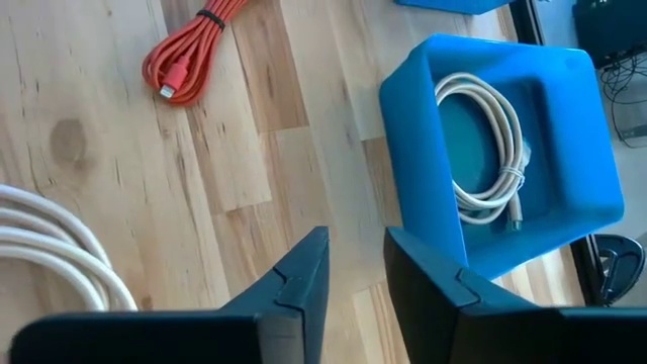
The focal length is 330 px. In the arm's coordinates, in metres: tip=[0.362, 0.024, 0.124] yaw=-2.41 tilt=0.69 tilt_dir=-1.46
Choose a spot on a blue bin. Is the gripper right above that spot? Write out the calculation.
Blue bin: at (596, 173)
Spot straight below the gripper: (261, 239)
Error right in the picture ≈ 0.357 m
Error up in the picture ≈ 0.072 m
Picture right, in the arm's axes = (cos(yaw), sin(yaw)) = (cos(-2.41), sin(-2.41)) = (-0.744, -0.668)
Picture up, in the arm's axes = (-sin(yaw), cos(yaw)) = (0.668, -0.744)
Move = error right * picture right + error up * picture up = 0.357 * (-0.744, -0.668) + 0.072 * (0.668, -0.744) = (-0.218, -0.292) m
New position = tip + move = (0.362, 0.024) + (-0.218, -0.292) = (0.144, -0.268) m
Distance to move = sqrt((-0.218)^2 + (-0.292)^2) = 0.364 m
Lined up (within 0.02 m)? 0.364 >= 0.02, so no
